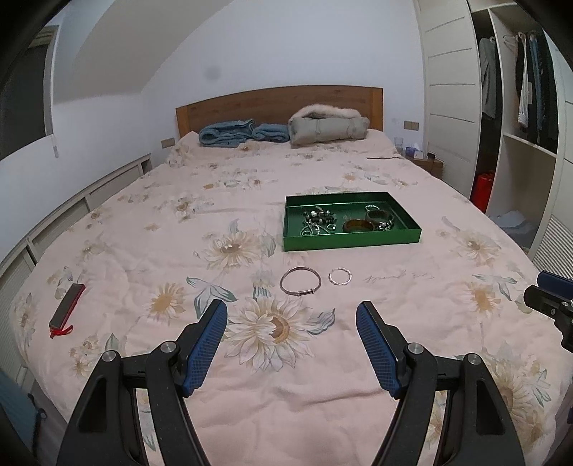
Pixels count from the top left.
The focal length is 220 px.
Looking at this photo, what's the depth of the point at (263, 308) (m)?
0.324 metres
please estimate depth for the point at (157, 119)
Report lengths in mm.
1643 millimetres
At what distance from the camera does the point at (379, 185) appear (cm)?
73.4 centimetres
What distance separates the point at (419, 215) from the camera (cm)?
52.6 centimetres
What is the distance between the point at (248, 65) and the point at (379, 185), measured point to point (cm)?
163.0 centimetres
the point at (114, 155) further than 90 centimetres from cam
Yes
